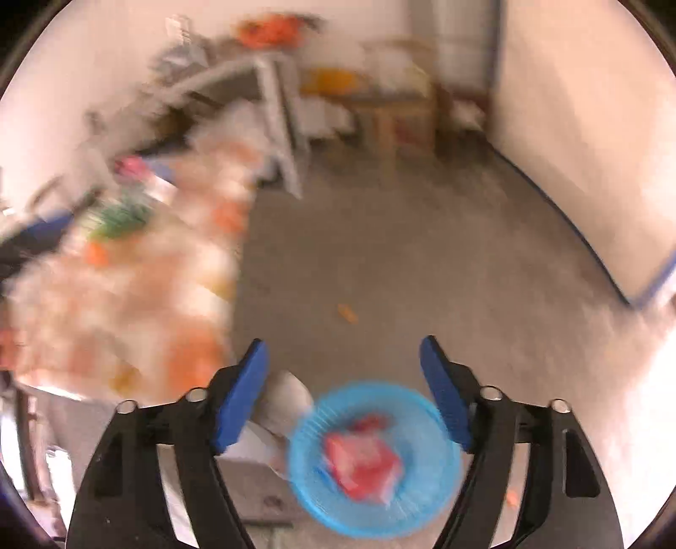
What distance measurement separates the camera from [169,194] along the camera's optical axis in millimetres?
319

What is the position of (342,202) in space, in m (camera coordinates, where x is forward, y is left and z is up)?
(1.077, 0.011, 0.326)

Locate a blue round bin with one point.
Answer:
(372, 458)

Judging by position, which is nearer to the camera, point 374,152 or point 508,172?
point 508,172

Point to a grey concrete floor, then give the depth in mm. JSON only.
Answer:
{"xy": [423, 262], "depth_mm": 798}

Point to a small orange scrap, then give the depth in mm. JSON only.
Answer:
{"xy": [347, 313], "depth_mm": 708}

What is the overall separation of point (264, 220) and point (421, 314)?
2.509 ft

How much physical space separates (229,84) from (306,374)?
2149mm

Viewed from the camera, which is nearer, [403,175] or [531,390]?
[531,390]

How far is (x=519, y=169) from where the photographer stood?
3.831 ft

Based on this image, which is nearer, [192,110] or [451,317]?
[451,317]

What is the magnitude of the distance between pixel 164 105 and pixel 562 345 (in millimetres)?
2550

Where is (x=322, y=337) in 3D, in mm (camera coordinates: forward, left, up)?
(668, 61, -152)

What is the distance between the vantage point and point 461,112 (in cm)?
99.5

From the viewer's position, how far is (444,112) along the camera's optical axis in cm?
101.7

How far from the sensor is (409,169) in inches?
48.35

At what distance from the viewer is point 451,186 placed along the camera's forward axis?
1.086 meters

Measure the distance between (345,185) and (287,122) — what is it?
2.622ft

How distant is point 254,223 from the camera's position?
1063 millimetres

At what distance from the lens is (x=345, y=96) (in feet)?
3.120
